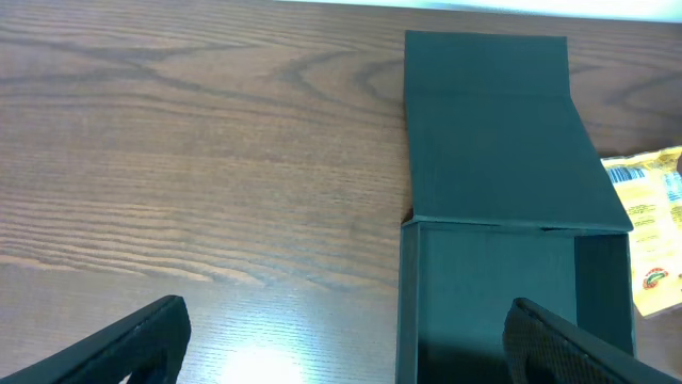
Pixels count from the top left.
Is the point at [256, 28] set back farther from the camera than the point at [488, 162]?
Yes.
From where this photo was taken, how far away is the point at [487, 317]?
38.0 centimeters.
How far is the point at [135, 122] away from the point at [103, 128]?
4.0 centimeters.
